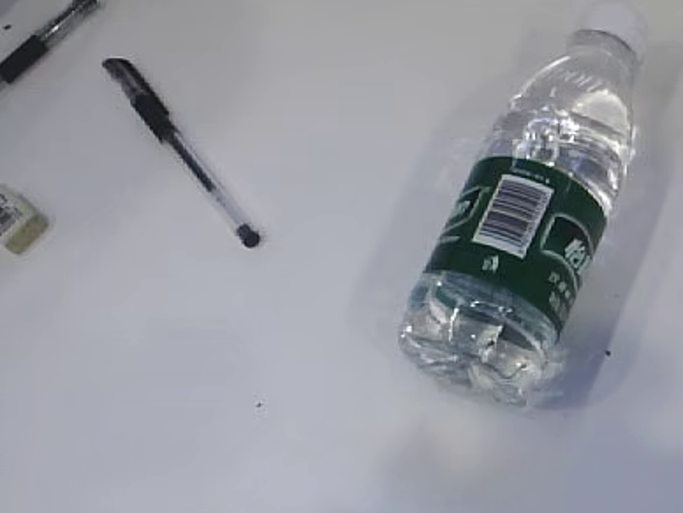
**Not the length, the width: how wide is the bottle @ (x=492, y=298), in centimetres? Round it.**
6 cm

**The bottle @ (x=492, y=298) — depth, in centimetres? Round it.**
32 cm

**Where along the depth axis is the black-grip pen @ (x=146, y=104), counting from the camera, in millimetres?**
453 mm

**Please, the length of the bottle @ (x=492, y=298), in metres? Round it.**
0.18 m

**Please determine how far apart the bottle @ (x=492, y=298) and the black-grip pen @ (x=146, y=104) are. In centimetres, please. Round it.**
25 cm

